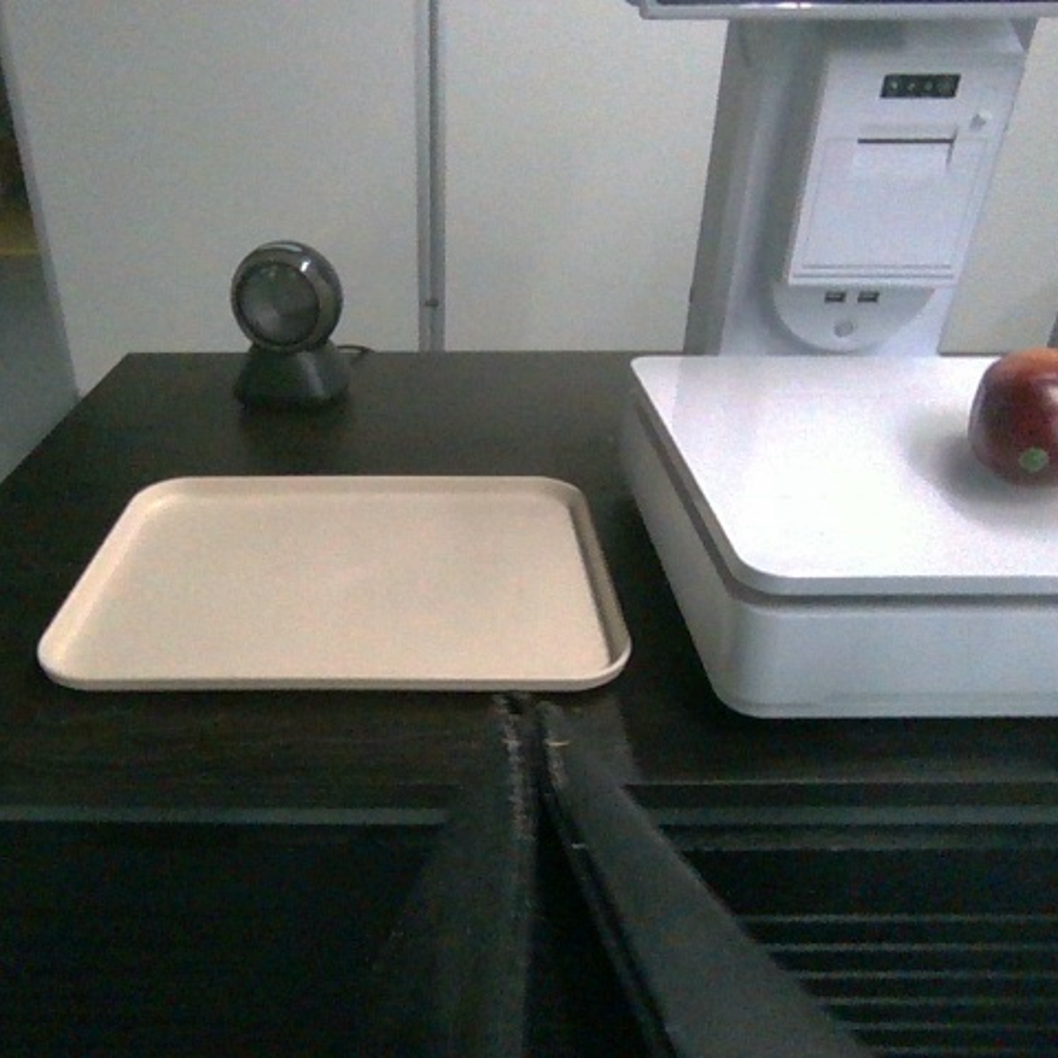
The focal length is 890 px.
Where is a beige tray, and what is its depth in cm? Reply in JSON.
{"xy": [228, 583], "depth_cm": 52.0}
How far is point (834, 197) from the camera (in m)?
0.584
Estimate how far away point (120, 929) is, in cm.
41.6
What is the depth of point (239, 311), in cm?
73.7
